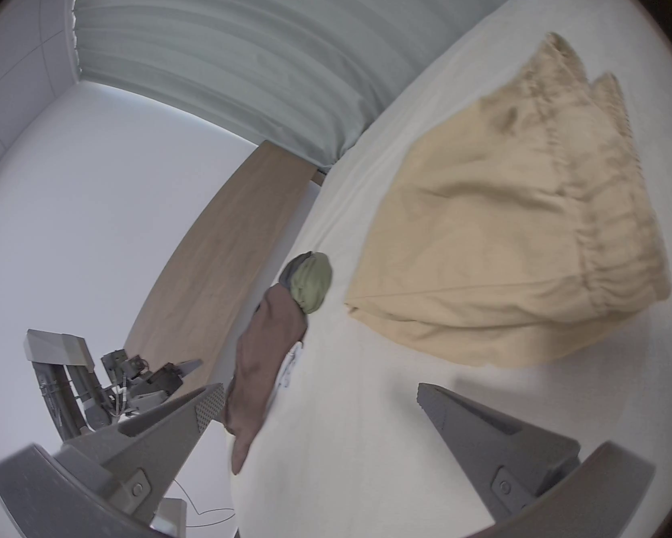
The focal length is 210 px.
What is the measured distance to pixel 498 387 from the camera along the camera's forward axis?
9.0 centimetres

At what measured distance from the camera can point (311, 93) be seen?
0.888 meters

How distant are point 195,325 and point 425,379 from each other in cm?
89.4

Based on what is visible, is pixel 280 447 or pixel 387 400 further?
pixel 280 447

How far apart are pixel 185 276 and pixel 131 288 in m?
0.274

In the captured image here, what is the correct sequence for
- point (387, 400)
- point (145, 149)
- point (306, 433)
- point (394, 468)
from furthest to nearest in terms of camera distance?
1. point (145, 149)
2. point (306, 433)
3. point (387, 400)
4. point (394, 468)

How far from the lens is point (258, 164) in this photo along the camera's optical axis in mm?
1101

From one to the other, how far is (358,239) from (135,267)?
1.003m

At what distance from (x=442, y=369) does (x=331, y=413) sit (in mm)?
136

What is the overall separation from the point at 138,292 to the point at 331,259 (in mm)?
900

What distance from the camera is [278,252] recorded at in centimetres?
102.4

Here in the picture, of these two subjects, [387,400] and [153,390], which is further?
[153,390]

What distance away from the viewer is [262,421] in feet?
1.028

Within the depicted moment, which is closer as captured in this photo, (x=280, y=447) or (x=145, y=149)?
(x=280, y=447)

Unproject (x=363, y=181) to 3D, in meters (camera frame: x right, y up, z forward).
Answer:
(0.070, 0.221, 0.512)

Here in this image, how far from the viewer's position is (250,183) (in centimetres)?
104.7

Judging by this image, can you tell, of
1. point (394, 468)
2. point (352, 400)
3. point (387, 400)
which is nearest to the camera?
point (394, 468)

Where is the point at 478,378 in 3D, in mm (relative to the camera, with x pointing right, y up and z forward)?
(87, -64, 103)

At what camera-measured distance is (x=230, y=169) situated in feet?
3.528

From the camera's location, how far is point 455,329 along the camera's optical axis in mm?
129

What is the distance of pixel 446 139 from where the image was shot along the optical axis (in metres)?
0.178

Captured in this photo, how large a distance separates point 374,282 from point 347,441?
150 mm

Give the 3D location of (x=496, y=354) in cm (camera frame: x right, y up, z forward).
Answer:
(9.4, -4.7, 9.8)
